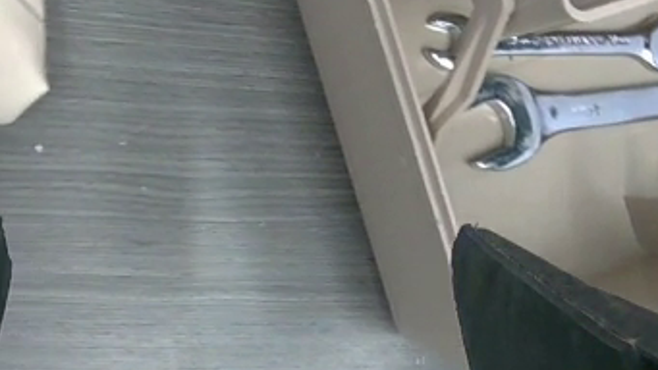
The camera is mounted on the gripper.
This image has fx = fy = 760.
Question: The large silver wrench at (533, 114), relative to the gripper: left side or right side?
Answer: Right

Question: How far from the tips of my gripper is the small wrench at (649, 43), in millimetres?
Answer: 346 mm

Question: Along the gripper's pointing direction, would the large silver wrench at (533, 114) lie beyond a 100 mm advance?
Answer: Yes

